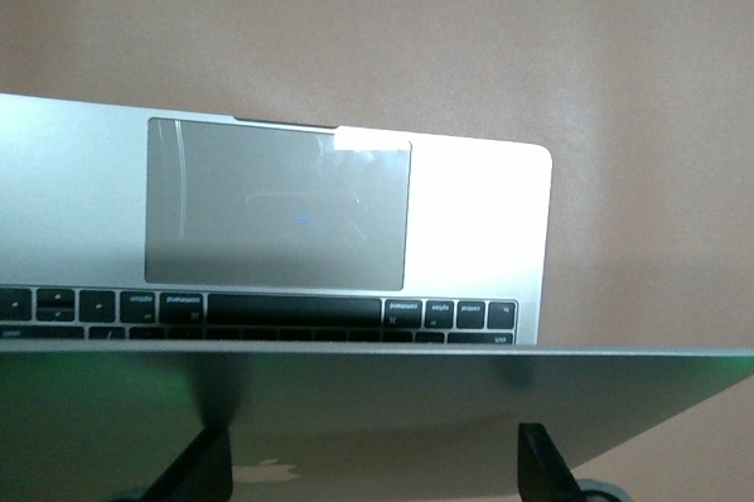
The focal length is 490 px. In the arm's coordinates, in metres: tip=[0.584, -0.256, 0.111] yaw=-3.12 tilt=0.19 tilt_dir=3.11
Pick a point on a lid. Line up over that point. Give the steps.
Lid: at (380, 418)
Going straight down, the gripper lands at: (376, 433)
Gap right in the image ~ 0.001 m
Gap up in the image ~ 0.010 m
Image right, in the arm's axes = (cos(yaw), sin(yaw)) = (cos(-3.12), sin(-3.12)) = (-1.000, -0.022)
Image up, in the arm's axes = (-sin(yaw), cos(yaw)) = (0.022, -1.000)
Move = gap right * image right + gap up * image up = 0.001 * (-1.000, -0.022) + 0.010 * (0.022, -1.000) = (-0.001, -0.010) m
Goal = tip + move = (0.584, -0.256) + (-0.001, -0.010) = (0.583, -0.266) m
Distance to move = sqrt((-0.001)**2 + (-0.010)**2) = 0.010 m
Lined up to begin with (within 0.02 m)? 0.010 < 0.02, so yes
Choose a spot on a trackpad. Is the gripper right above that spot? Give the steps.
Trackpad: at (276, 202)
Going straight down, the gripper lands at: (376, 433)
Gap right in the image ~ -0.037 m
Gap up in the image ~ 0.080 m
Image right, in the arm's axes = (cos(yaw), sin(yaw)) = (cos(-3.12), sin(-3.12)) = (-1.000, -0.022)
Image up, in the arm's axes = (-sin(yaw), cos(yaw)) = (0.022, -1.000)
Move = gap right * image right + gap up * image up = -0.037 * (-1.000, -0.022) + 0.080 * (0.022, -1.000) = (0.039, -0.079) m
Goal = tip + move = (0.584, -0.256) + (0.039, -0.079) = (0.623, -0.335) m
Distance to move = sqrt(0.039**2 + (-0.079)**2) = 0.088 m
Lined up (within 0.02 m)? 0.088 >= 0.02, so no
